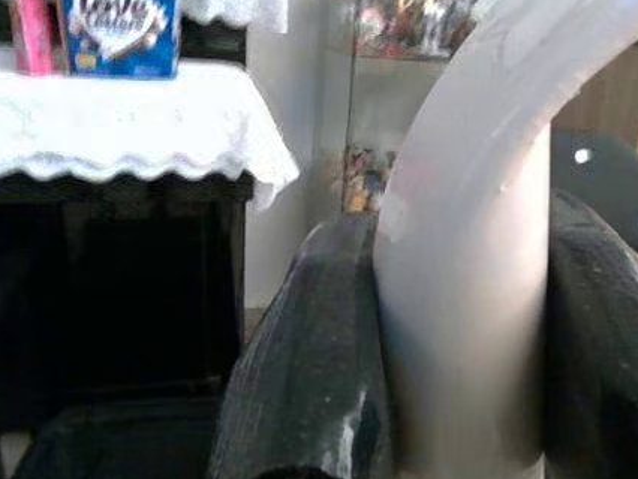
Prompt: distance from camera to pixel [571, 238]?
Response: ~6.9 cm

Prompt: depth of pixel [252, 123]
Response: ~82.1 cm

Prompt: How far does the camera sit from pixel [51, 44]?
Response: ~85.5 cm

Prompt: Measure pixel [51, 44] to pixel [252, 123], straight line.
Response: ~29.2 cm

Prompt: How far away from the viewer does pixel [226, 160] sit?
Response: ~82.6 cm

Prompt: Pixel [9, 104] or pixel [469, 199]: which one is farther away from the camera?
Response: pixel [9, 104]

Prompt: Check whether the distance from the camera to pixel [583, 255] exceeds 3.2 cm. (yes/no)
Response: yes

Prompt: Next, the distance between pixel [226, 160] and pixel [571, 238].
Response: ~78.0 cm

